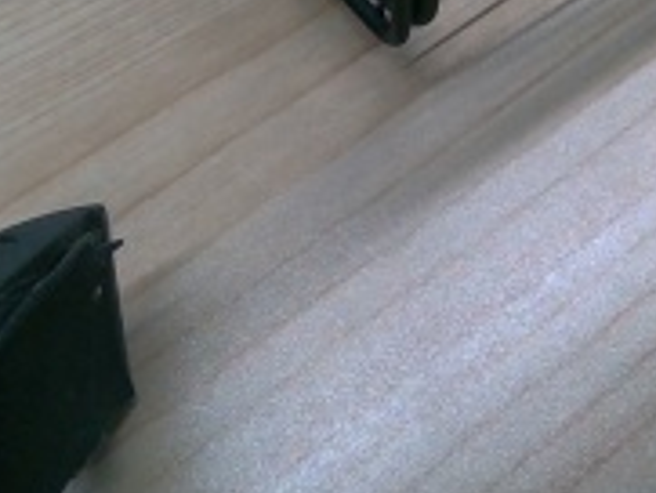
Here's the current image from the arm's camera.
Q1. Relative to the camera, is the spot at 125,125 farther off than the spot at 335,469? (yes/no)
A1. yes

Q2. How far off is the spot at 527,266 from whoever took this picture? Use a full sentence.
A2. Looking through the camera, the spot at 527,266 is about 10.3 cm away.

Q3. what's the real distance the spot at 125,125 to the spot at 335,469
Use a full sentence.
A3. The segment joining the spot at 125,125 and the spot at 335,469 has a length of 5.9 cm.

